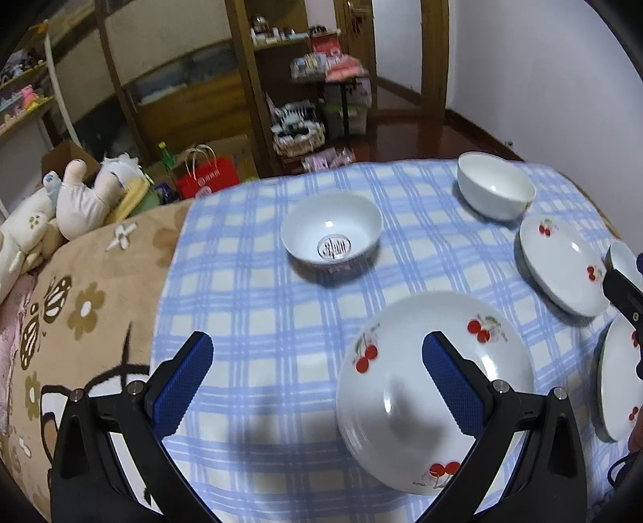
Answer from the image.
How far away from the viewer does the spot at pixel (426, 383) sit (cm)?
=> The depth is 19.0 cm.
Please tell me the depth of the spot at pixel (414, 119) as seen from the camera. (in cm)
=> 173.1 cm from the camera.
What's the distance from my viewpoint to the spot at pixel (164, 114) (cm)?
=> I'd say 98.8 cm.
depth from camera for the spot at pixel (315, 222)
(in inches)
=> It's 12.2 in away.
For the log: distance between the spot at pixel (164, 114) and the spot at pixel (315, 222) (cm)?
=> I get 132.3 cm.
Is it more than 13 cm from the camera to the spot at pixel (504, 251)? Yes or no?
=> Yes.
